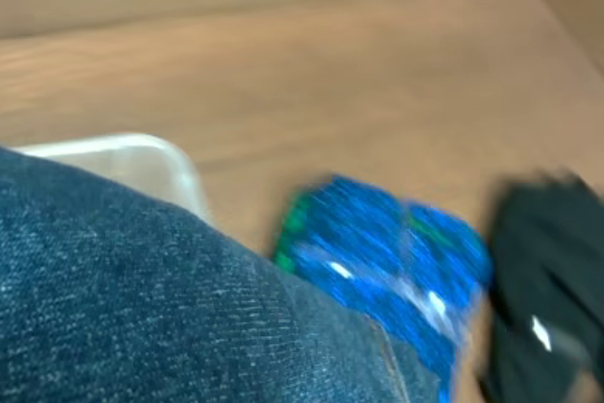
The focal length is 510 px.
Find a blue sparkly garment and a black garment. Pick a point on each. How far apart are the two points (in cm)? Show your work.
Blue sparkly garment: pixel (381, 250), depth ≈ 37.8 cm
Black garment: pixel (561, 245), depth ≈ 46.6 cm
Offset across the image ≈ 19.5 cm
Depth offset = 46.6 - 37.8 = 8.8 cm
Straight-line distance = √(offset across the image² + depth offset²) = √(19.5² + 8.8²) = 21.4 cm
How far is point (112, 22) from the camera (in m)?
0.463
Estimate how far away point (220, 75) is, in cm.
47.3
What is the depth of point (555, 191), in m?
0.505
